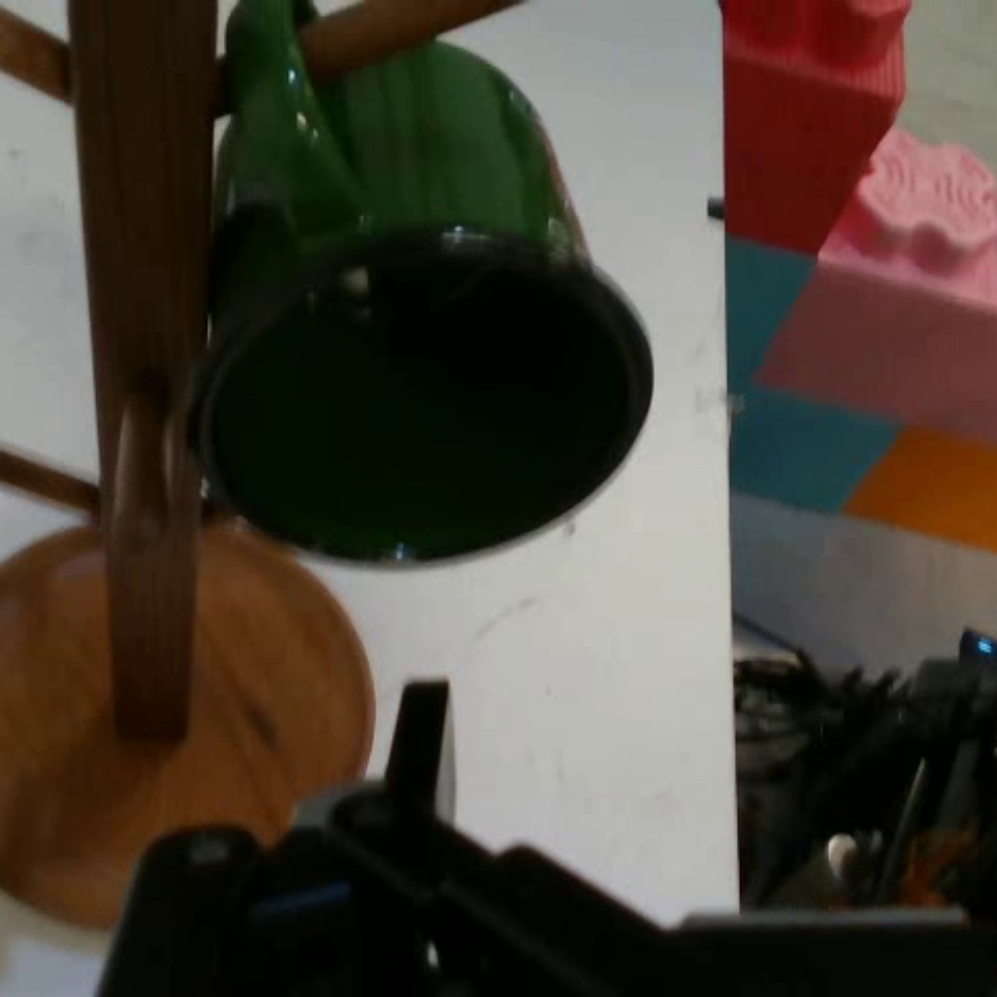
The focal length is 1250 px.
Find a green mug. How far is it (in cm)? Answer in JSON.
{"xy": [424, 379], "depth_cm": 29.5}
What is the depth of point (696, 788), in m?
0.472
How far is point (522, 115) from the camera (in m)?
0.252
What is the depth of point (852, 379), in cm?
109.9
